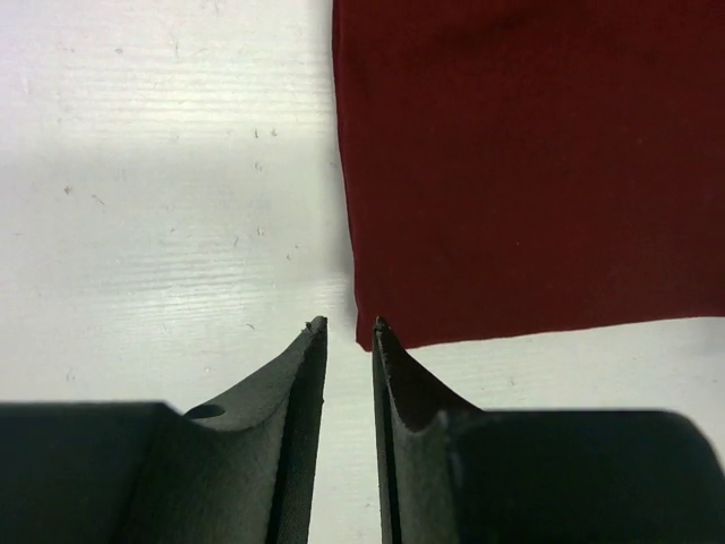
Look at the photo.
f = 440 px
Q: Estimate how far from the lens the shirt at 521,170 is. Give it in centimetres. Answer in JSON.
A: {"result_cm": 20.4}
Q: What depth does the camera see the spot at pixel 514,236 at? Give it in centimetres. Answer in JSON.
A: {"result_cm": 21.0}
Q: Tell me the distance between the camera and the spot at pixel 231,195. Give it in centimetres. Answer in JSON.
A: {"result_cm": 20.4}
